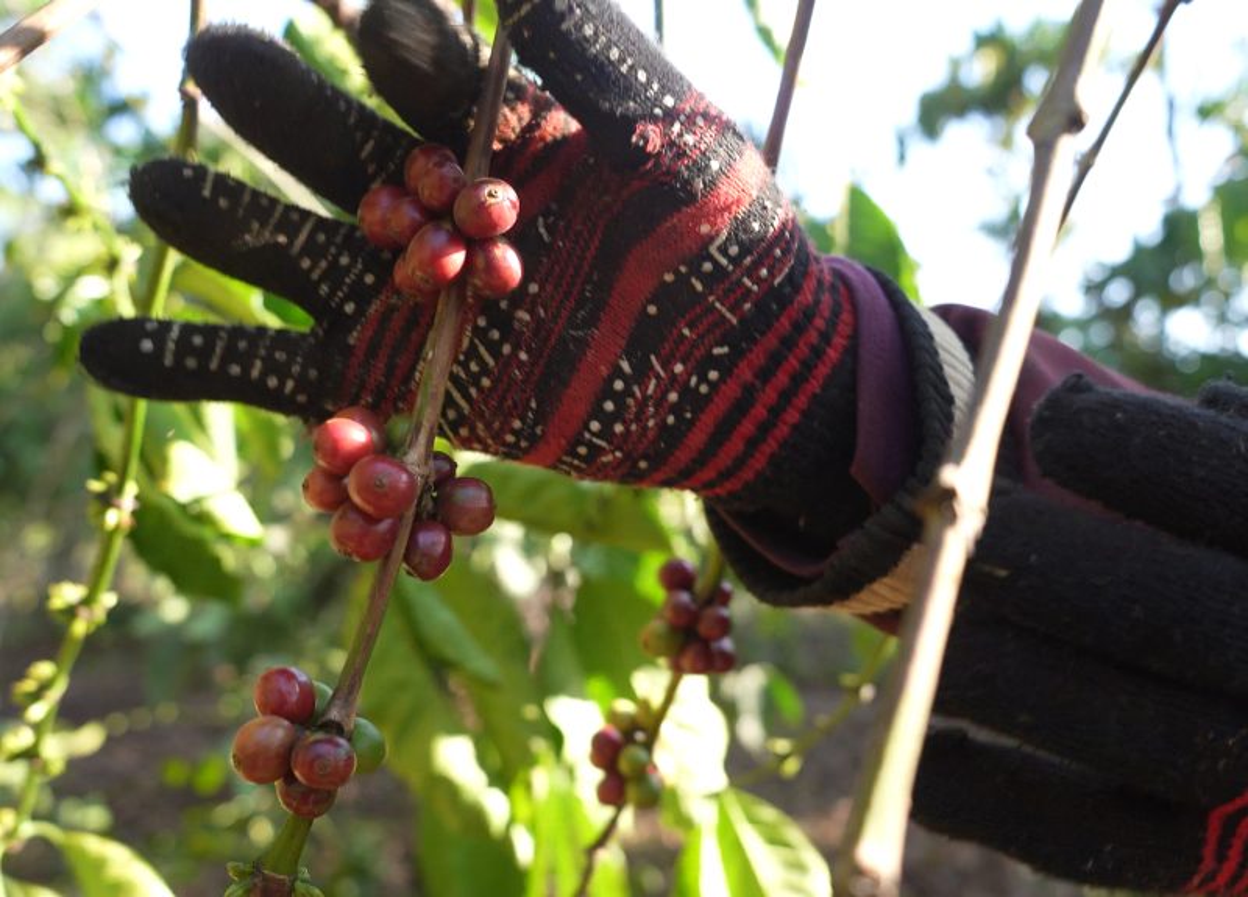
Tell me how far into the scene the glove finger @ (261,237) sits, measured from the camera. [cm] Leave out the unit.
44.1
Depth reading at point (932,418) in cm? Leave out the unit.
47.1
In this picture, how far from the camera is the twig @ (429,406) in cm? Leave out the unit.
38.8
Where along the depth axis is the cluster of coffee cherry @ (389,496), counting from the camera in cm? Leave out the unit.
38.1
Roughly how far is the glove finger @ (261,237) from the twig @ (429,406) in the actual scene in cm? Leave out the unit.
8.3
From where this photo was taken, how far away is point (403,225) in cm? Leave out the unit.
41.3
Calculate the distance from point (403,225) to the cluster of coffee cherry @ (389,496). [cm] Leave out the unit.
6.9
